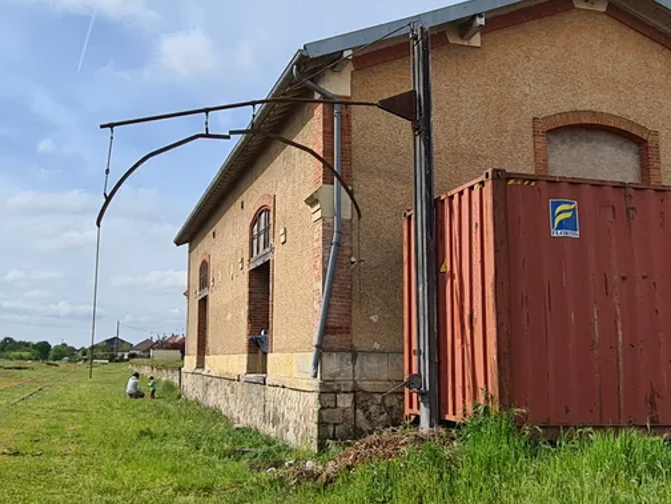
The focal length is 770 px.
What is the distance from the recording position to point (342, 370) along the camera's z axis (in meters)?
9.54

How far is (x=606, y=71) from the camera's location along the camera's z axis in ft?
37.6

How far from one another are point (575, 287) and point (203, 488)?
4187mm

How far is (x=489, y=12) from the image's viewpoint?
10.7m

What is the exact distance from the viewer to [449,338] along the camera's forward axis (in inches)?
330

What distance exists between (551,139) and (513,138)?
763 mm

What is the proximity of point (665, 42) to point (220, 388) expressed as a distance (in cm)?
1052

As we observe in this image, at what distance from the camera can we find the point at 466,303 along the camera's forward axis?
804 centimetres

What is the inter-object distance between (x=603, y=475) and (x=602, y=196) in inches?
131

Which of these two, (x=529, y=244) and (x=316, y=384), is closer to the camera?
(x=529, y=244)

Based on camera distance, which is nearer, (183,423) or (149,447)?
(149,447)

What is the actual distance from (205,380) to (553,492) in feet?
45.6

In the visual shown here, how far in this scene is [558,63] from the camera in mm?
11256

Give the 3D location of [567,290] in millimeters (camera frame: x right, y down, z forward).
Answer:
(2269, 372, 7758)

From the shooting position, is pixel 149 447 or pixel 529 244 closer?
pixel 529 244

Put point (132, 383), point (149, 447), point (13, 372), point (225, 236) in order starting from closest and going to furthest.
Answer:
point (149, 447) < point (225, 236) < point (132, 383) < point (13, 372)

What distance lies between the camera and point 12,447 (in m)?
10.4

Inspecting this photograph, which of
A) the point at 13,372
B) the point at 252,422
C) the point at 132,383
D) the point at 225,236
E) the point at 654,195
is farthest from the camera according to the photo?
the point at 13,372

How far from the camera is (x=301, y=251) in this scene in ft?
36.2

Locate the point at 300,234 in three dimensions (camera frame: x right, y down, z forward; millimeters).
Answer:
(-514, -259, 11100)

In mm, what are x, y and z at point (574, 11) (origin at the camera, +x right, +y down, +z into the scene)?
(3454, -3489, 11460)

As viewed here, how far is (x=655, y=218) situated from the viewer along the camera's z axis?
26.5 feet

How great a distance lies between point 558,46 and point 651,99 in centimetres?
162
